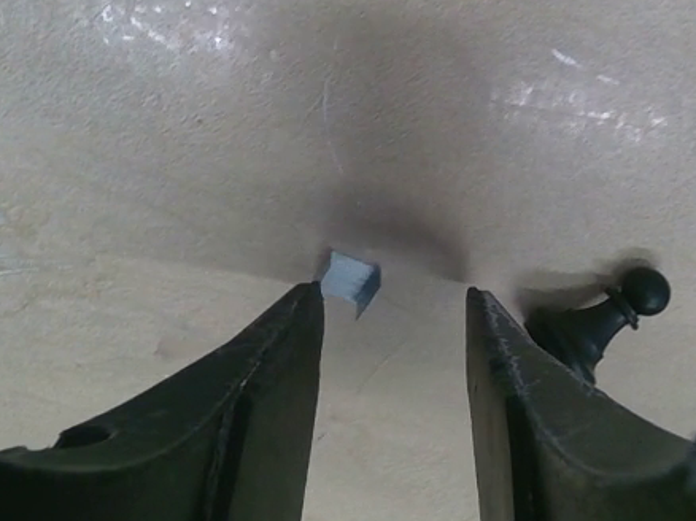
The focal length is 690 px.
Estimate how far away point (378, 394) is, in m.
0.18
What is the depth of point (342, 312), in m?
0.16
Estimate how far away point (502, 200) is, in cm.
14.6
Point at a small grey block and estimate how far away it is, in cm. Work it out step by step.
Pixel: (351, 277)
Edge pixels: (323, 274), (376, 293)
Apparent size = √((376 - 323)² + (293 - 274)²) = 56 px
Actual size ≈ 1.3 cm
Distance from the camera = focal length · actual size / apparent size = 690 · 1.3 / 56 = 16.0 cm
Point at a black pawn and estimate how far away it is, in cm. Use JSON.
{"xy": [576, 332], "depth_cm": 15.5}
